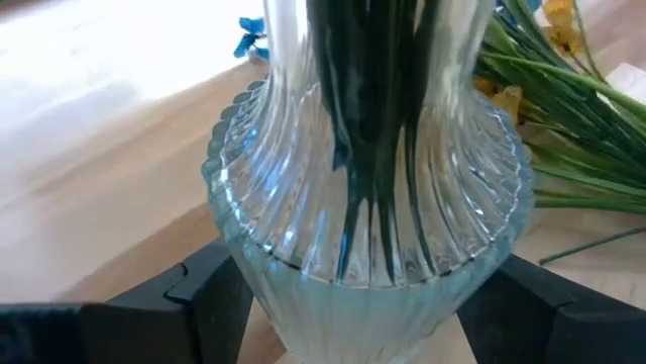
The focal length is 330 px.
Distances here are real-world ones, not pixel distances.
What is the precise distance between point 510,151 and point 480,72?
125 millimetres

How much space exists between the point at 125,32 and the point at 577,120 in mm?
334

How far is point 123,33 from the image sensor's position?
0.276m

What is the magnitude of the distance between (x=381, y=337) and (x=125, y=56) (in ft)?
0.941

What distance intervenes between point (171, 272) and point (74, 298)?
0.123 m

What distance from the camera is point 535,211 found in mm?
174

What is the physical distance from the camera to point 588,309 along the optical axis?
0.058 meters

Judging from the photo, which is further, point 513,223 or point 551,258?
point 551,258

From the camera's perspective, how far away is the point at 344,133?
0.062m

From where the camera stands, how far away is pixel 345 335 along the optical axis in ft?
0.246

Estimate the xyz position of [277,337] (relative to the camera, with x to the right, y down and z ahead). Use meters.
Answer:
(-0.021, 0.066, 0.142)

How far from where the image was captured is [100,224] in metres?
0.174

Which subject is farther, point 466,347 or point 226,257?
point 466,347

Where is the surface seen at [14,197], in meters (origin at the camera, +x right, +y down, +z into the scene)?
(-0.178, 0.007, 0.185)

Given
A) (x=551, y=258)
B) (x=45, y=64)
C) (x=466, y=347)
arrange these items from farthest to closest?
(x=45, y=64) → (x=551, y=258) → (x=466, y=347)

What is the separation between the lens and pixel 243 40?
235 millimetres

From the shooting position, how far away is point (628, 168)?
0.523 ft

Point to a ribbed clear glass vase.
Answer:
(368, 202)
